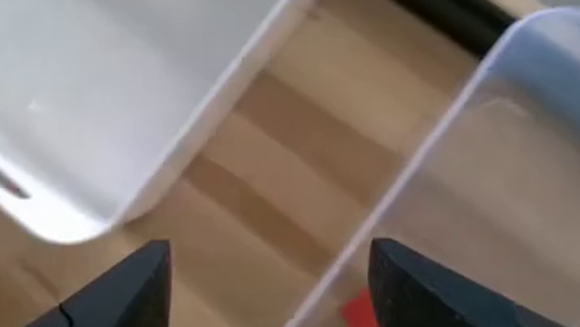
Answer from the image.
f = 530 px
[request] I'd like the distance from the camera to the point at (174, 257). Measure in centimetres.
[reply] Looks like 27.0 cm.
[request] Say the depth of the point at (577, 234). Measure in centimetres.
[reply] Depth: 28.2 cm.
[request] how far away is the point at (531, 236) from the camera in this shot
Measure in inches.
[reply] Roughly 11.1 in from the viewpoint.
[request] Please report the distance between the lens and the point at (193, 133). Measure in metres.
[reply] 0.217 m.
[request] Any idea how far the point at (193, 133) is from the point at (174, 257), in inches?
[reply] Straight line: 3.3 in.
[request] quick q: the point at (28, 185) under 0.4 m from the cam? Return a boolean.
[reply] True
